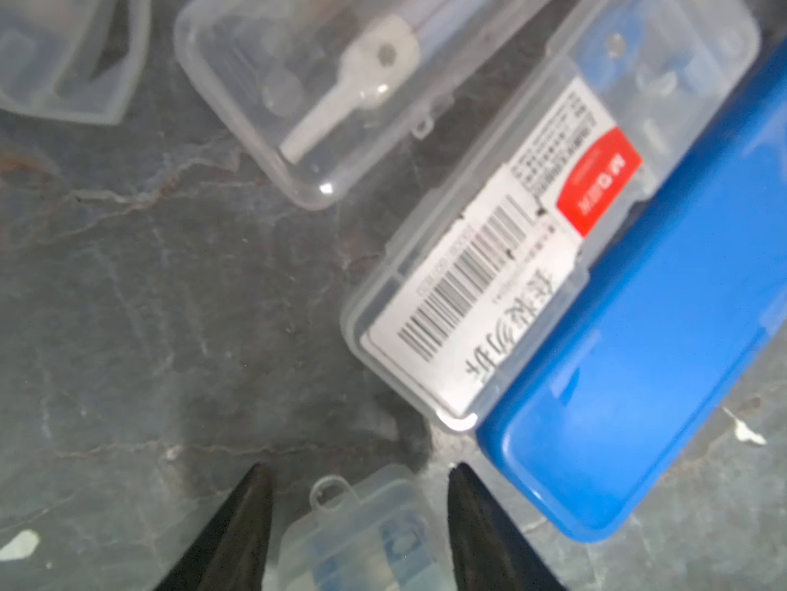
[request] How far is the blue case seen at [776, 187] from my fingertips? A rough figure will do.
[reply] 131 millimeters
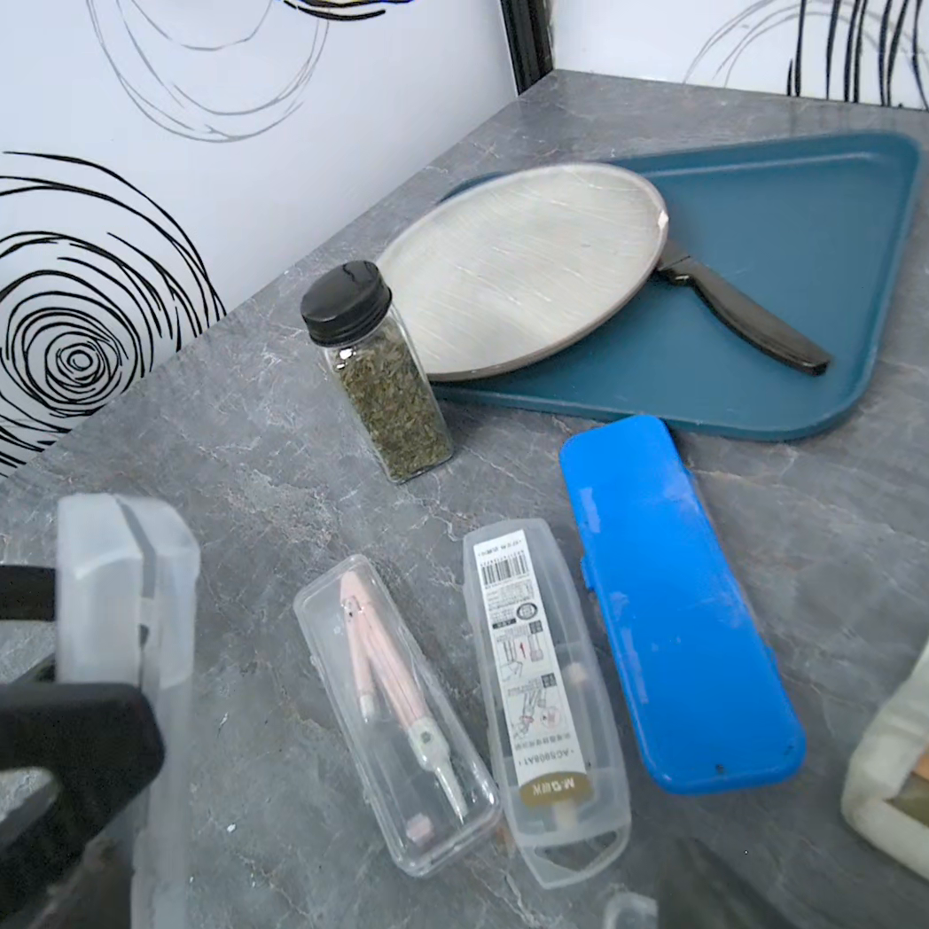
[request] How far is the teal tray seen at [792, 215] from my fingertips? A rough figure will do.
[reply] 398 millimeters
